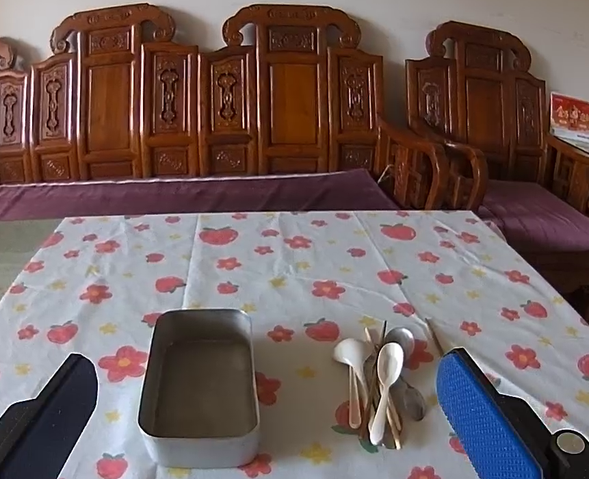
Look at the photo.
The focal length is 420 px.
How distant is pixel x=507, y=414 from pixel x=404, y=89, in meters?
1.679 meters.

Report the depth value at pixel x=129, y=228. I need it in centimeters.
86.1 centimeters.

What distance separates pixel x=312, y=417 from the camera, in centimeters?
44.9 centimeters.

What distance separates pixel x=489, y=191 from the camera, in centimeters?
143.9 centimeters.

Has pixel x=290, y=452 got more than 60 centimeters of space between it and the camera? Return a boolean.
False

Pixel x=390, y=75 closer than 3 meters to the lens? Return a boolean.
True

